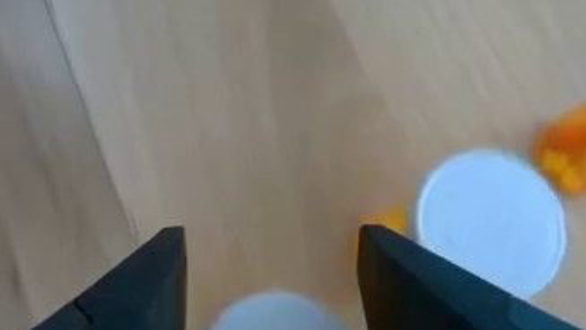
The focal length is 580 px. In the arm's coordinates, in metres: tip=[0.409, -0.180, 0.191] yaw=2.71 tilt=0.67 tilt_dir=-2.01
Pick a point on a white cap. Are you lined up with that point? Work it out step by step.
White cap: pixel (488, 208)
Spot straight below the gripper: (263, 274)
Error right in the image ≈ 0.035 m
Error up in the image ≈ 0.005 m
Image right, in the arm's axes = (cos(yaw), sin(yaw)) = (cos(2.71), sin(2.71)) = (-0.908, 0.418)
Image up, in the arm's axes = (-sin(yaw), cos(yaw)) = (-0.418, -0.908)
Move = error right × image right + error up × image up = 0.035 × (-0.908, 0.418) + 0.005 × (-0.418, -0.908) = (-0.034, 0.010) m
New position = tip + move = (0.409, -0.180) + (-0.034, 0.010) = (0.375, -0.170) m
Length of the move = √((-0.034)² + 0.010²) = 0.035 m
Lined up (within 0.02 m)? 0.035 ≥ 0.02, so no
